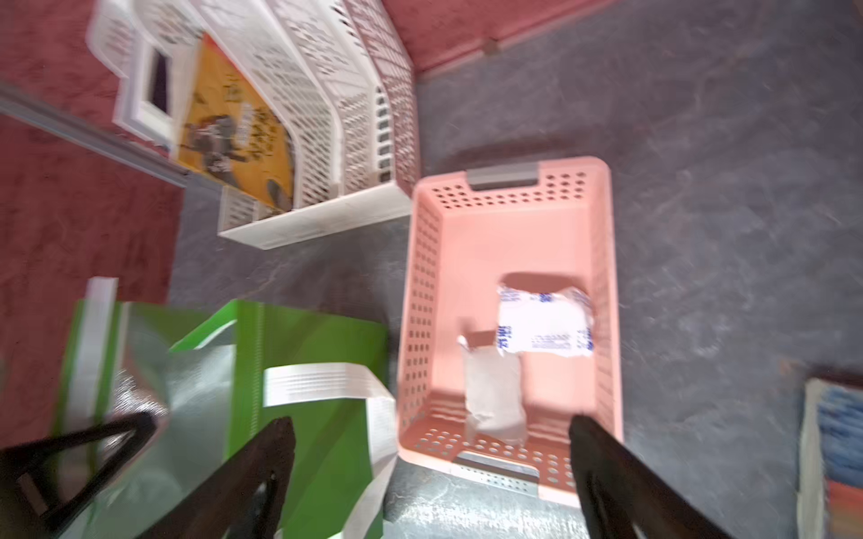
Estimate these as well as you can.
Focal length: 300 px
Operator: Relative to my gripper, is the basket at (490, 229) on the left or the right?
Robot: right
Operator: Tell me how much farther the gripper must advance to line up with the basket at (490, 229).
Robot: 32.6 centimetres
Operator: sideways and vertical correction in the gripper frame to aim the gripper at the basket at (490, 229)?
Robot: 8.3 centimetres to the right, then 5.6 centimetres down
